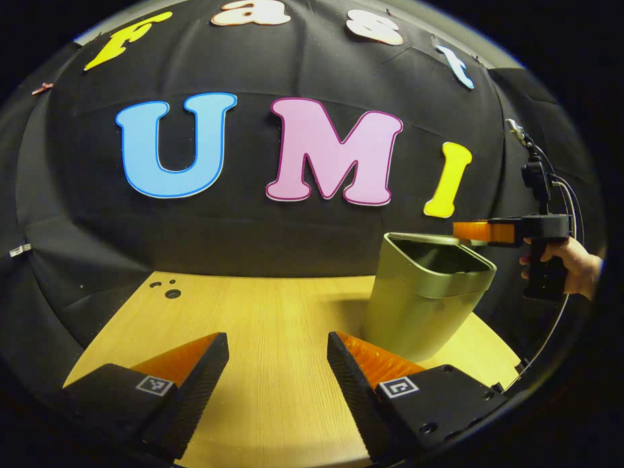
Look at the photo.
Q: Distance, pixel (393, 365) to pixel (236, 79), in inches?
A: 24.4 inches
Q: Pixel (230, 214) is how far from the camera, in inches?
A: 20.9 inches
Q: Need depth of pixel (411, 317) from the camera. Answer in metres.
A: 0.317 metres
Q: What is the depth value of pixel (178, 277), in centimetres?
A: 61.9 centimetres
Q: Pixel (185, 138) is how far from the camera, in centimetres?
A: 40.7 centimetres
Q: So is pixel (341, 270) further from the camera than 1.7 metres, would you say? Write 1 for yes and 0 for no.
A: 0
